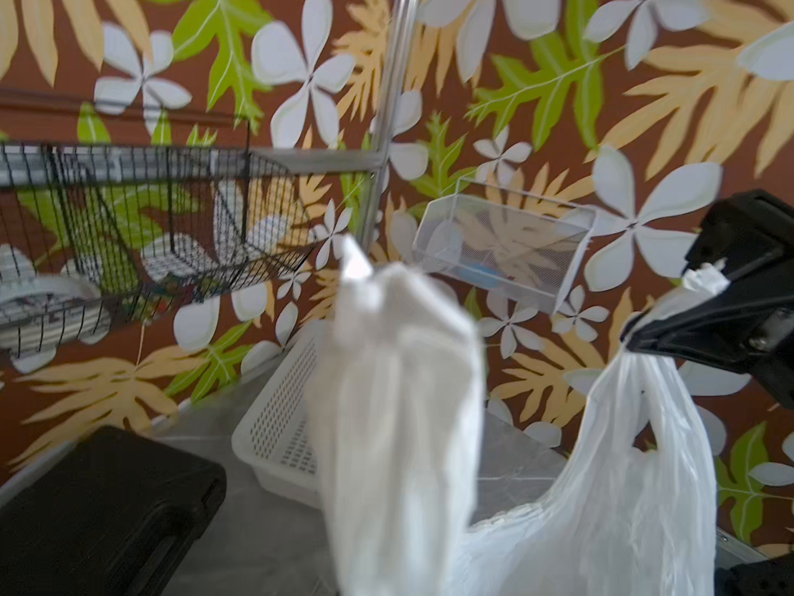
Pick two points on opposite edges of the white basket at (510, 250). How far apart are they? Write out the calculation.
Actual size ≈ 19.7 cm
Edges: (485, 289), (518, 190)
Size in pixels = sqrt((518 - 485)^2 + (289 - 190)^2) = 104 px
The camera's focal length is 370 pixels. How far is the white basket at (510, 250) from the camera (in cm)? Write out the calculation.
Depth = focal length * actual size / size in pixels = 370 * 19.7 / 104 = 70.1 cm
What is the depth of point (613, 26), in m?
0.530
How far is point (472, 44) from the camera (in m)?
0.646
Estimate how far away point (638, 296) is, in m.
0.617
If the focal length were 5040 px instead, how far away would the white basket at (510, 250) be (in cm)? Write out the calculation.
Depth = focal length * actual size / size in pixels = 5040 * 19.7 / 104 = 954.7 cm
